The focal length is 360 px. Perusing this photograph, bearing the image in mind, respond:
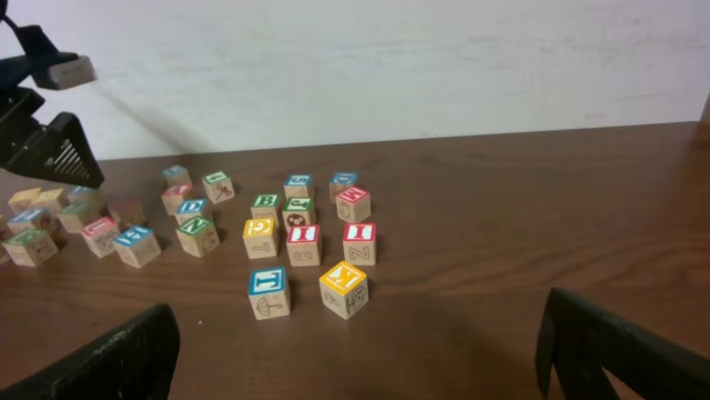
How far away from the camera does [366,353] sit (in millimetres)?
276

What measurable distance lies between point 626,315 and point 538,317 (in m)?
0.069

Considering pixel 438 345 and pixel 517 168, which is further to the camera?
pixel 517 168

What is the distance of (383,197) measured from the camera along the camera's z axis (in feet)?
1.531

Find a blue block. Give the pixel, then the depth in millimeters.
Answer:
(267,286), 302 millimeters

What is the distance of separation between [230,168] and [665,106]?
2.375 feet

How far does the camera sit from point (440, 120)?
0.607 metres

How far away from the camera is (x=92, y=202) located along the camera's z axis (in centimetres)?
45.3

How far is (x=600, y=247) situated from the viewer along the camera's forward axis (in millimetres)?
356

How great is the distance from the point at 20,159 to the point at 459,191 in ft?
1.468

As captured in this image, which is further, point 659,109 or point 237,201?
point 659,109

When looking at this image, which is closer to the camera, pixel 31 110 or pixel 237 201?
pixel 31 110

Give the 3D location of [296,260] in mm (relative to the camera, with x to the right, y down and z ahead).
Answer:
(-55, 62, 363)

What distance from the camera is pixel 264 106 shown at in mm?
595

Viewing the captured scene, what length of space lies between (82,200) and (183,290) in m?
0.244

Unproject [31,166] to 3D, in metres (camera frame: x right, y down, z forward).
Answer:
(-0.266, -0.027, 0.297)

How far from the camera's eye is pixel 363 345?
283mm

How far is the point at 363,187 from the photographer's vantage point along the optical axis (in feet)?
1.618

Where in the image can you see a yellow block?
[344, 282]
